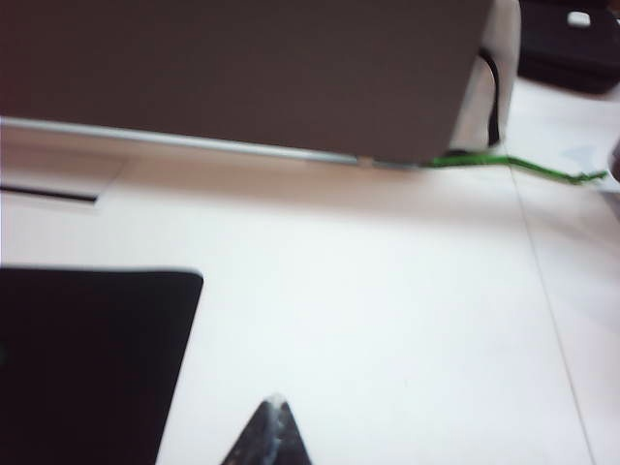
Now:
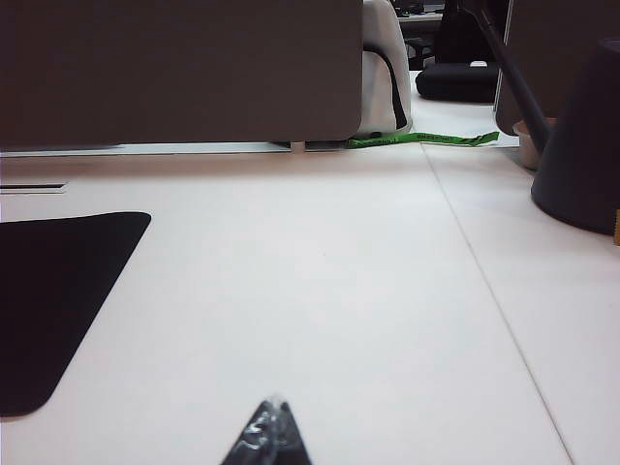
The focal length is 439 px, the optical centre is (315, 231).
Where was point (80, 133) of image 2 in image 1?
[112, 115]
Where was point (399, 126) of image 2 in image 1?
[490, 143]
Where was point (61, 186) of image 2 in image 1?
[95, 199]
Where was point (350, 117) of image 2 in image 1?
[436, 141]
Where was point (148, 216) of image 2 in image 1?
[200, 279]
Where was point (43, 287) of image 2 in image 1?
[92, 404]
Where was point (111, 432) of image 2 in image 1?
out of view
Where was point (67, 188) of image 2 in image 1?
[102, 202]
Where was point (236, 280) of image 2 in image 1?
[309, 420]
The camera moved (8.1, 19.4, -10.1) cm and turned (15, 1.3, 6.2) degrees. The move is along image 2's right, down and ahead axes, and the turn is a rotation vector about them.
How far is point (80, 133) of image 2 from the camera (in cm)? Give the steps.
Same point in image 1: (112, 115)
Lens distortion: small
Corrected for the turn = (112, 115) rotated by (-15, -1.3, -6.2) degrees = (100, 254)
Disparity in y = 254 - 133 = 121 px
Pixels from centre = 254 - 231 = 23 px
Depth = (focal length * move down - pixels from centre * move ahead) / disparity = (439 * 19.4 - 23 * (-10.1)) / 121 = (8516.6 - (-232.3)) / 121 = 8748.9 / 121 = 72.3 cm
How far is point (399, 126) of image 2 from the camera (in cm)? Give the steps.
Same point in image 1: (490, 143)
Lens distortion: small
Corrected for the turn = (490, 143) rotated by (-15, -1.3, -6.2) degrees = (471, 242)
Disparity in y = 242 - 126 = 116 px
Pixels from centre = 242 - 231 = 11 px
Depth = (focal length * move down - pixels from centre * move ahead) / disparity = (439 * 19.4 - 11 * (-10.1)) / 116 = (8516.6 - (-111.1)) / 116 = 8627.7 / 116 = 74.4 cm
